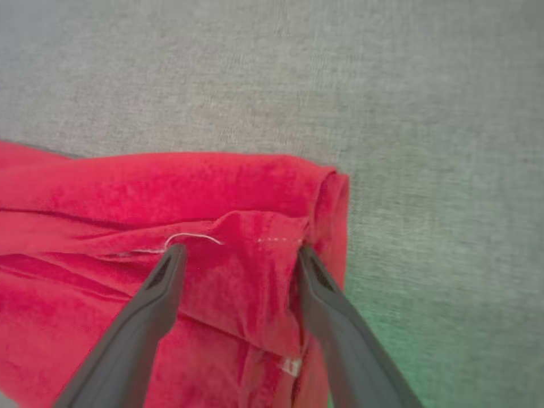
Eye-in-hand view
Tell me how far into the scene the surface at (x=0, y=180) sits, measured from the camera. I need it in mm. 119
How much distance separates the camera from the surface at (x=109, y=71)? I need it in mm. 153
Which is closest to the camera between the surface at (x=200, y=366) and the surface at (x=449, y=193)? surface at (x=200, y=366)
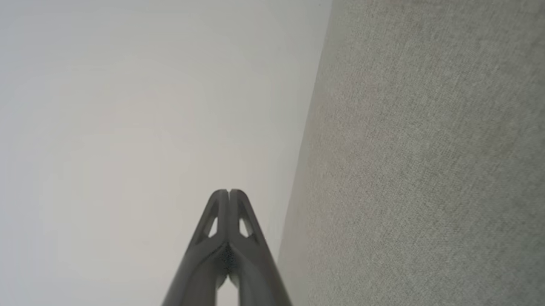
Tell me how far into the scene the surface at (x=455, y=285) sits, measured from the camera. I need it in mm. 161
How much distance separates the camera from the surface at (x=427, y=210)? I need it in mm. 181
Which is closest to the camera between the surface at (x=437, y=141) and the surface at (x=290, y=9)? surface at (x=437, y=141)
